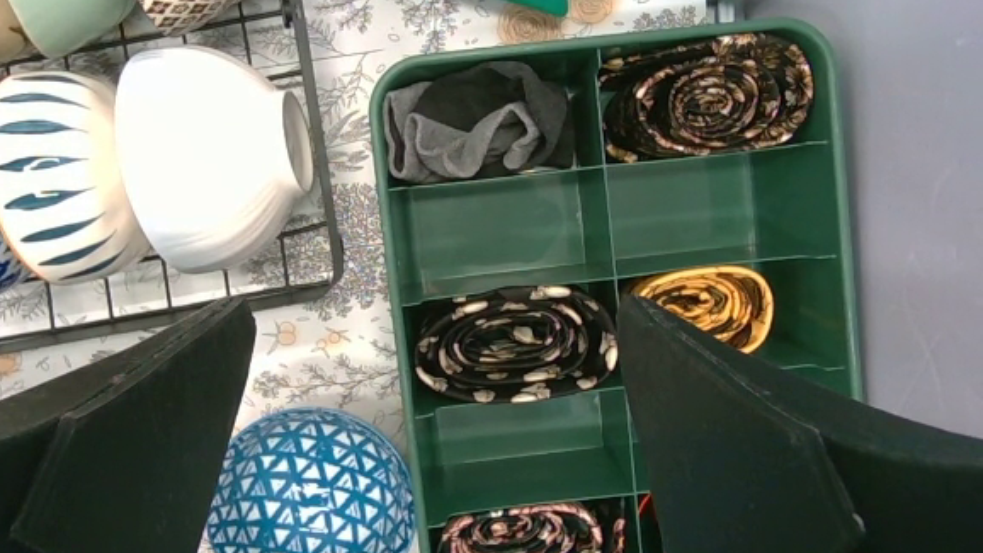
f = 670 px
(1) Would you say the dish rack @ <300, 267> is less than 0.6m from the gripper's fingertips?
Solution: yes
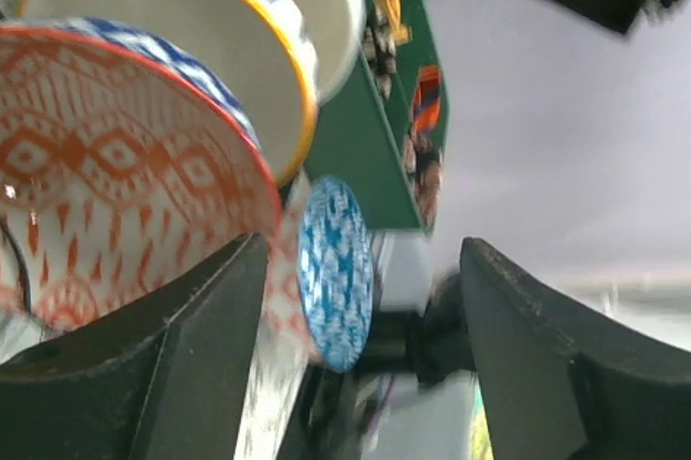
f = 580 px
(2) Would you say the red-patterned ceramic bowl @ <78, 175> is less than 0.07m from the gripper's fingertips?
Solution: no
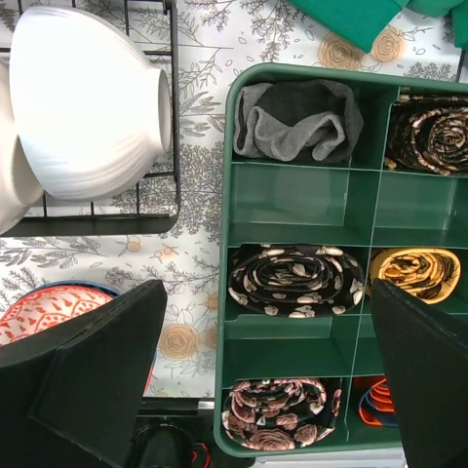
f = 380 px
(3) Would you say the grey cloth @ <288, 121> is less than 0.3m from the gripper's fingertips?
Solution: yes
